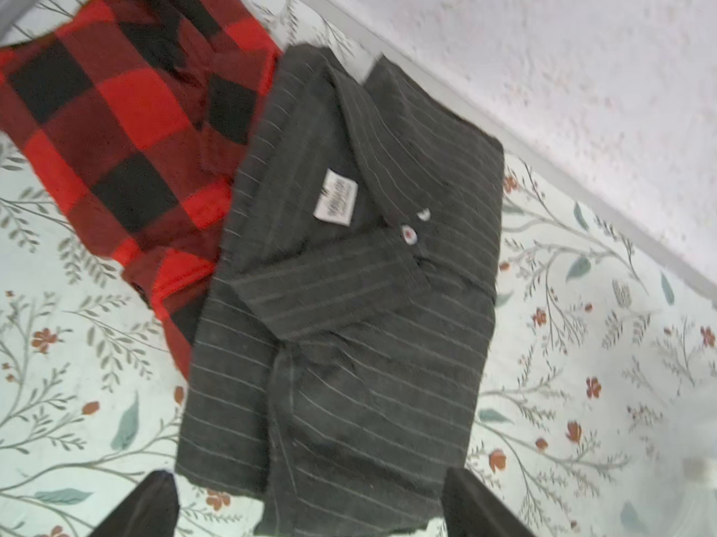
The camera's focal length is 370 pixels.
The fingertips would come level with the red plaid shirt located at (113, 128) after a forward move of 17.0 cm.
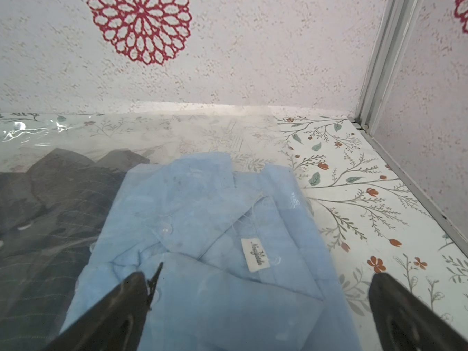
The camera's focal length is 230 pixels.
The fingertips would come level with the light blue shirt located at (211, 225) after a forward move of 10.8 cm.
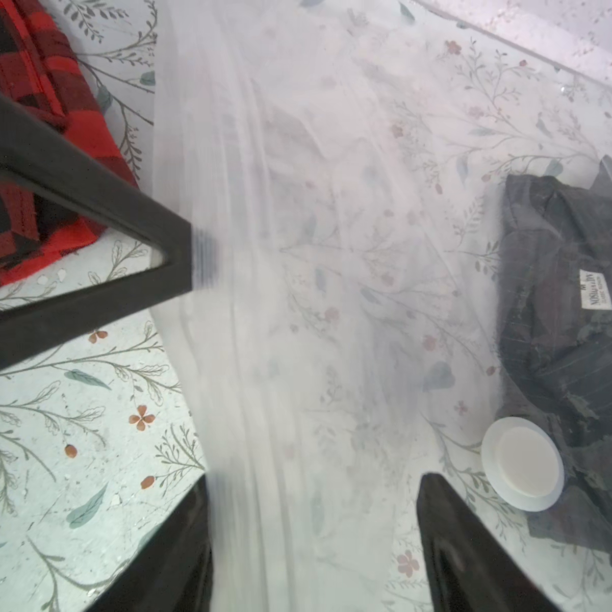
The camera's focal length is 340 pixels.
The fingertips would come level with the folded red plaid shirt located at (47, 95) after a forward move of 21.4 cm.
